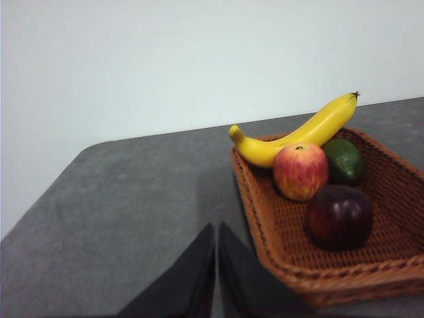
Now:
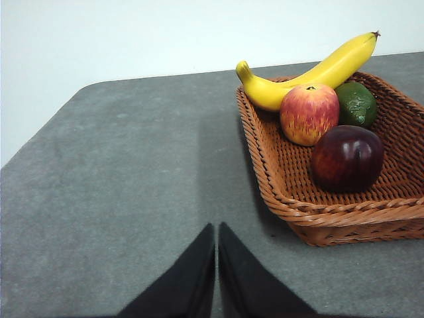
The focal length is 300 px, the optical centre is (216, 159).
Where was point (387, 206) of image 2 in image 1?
[379, 268]
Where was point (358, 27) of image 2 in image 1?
[341, 82]
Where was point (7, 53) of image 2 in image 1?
[13, 120]
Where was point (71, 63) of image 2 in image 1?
[74, 126]
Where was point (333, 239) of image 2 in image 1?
[333, 300]
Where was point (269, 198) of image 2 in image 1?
[266, 264]
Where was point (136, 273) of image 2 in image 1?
out of view
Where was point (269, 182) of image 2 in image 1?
[265, 247]
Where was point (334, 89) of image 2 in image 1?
[322, 146]
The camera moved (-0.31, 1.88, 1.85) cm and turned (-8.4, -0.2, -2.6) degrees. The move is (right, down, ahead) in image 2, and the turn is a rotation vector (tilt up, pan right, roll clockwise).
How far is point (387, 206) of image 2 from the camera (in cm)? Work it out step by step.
Same point in image 1: (379, 268)
Lens distortion: small
With the camera's turn undone = (379, 268) rotated by (8.4, 0.2, 2.6) degrees = (369, 227)
Shift in y = 227 - 206 = 21 px
Pixels from centre = 227 - 159 = 68 px
Depth = (focal length * move down - pixels from centre * move ahead) / shift = (300 * 1.88 - 68 * 1.85) / 21 = (564 - 125.8) / 21 = 438.2 / 21 = 20.9 cm
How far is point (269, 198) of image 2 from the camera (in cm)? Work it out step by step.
Same point in image 1: (266, 264)
Lens distortion: small
With the camera's turn undone = (266, 264) rotated by (8.4, 0.2, 2.6) degrees = (261, 219)
Shift in y = 219 - 198 = 21 px
Pixels from centre = 219 - 159 = 60 px
Depth = (focal length * move down - pixels from centre * move ahead) / shift = (300 * 1.88 - 60 * 1.85) / 21 = (564 - 111) / 21 = 453 / 21 = 21.6 cm
